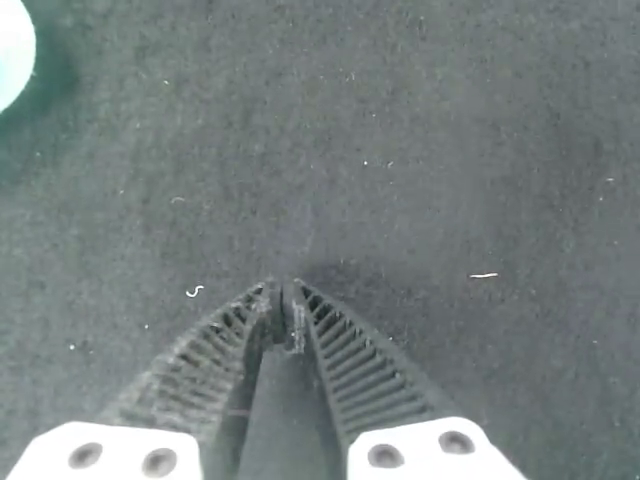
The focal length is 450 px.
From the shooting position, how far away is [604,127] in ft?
0.527

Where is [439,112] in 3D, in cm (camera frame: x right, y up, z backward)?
(4.3, 4.1, -15.5)

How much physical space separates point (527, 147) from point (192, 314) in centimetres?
12.4

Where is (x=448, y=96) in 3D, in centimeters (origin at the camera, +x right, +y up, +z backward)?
(4.6, 4.6, -15.5)

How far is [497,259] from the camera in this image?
0.505ft

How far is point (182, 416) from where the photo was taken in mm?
81

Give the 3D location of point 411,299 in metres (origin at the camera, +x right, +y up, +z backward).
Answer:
(0.032, -0.022, -0.148)

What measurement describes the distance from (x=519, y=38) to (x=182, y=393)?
15.6 cm

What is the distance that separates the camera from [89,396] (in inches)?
5.14

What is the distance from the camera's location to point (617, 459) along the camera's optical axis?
15.0 centimetres

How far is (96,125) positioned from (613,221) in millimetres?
175

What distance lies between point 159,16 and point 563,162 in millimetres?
144

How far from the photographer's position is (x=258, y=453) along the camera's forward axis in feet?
0.444

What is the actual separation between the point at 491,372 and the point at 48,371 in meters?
0.137

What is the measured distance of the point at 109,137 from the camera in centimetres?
14.0

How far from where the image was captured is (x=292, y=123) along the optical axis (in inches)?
5.88

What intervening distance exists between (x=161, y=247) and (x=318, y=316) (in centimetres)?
5.5

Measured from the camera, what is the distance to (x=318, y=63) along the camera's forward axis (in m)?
0.151
